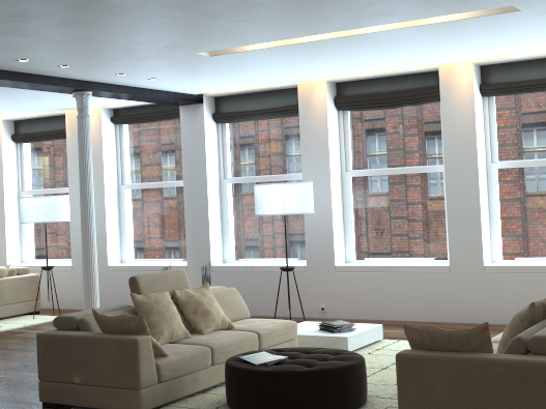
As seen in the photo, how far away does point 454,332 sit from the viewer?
564cm

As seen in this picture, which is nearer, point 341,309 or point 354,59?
point 354,59

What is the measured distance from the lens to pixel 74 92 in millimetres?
10476

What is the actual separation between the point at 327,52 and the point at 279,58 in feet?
1.75

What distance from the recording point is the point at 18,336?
36.6ft

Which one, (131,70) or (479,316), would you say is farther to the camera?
(479,316)

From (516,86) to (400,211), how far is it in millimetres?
2048

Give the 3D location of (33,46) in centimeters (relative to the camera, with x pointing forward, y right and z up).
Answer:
(788, -210, 139)

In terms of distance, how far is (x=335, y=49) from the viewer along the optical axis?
9094 millimetres

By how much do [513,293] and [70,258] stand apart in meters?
6.79

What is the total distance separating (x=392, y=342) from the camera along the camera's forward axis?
31.7ft

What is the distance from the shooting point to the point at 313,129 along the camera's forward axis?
1172 centimetres

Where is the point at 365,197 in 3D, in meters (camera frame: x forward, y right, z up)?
(11.79, 1.16, 0.10)

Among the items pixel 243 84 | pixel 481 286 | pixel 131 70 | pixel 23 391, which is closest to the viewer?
pixel 23 391

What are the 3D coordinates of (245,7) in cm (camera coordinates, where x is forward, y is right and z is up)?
(684, -21, 147)

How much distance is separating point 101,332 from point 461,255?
522 centimetres

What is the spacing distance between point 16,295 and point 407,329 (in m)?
8.43

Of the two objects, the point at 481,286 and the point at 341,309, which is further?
the point at 341,309

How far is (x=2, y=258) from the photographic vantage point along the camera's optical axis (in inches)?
566

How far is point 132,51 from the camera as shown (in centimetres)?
847

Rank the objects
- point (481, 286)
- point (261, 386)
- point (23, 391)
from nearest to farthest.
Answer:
point (261, 386)
point (23, 391)
point (481, 286)

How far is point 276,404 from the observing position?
21.3ft

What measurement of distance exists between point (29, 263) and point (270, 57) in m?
6.91
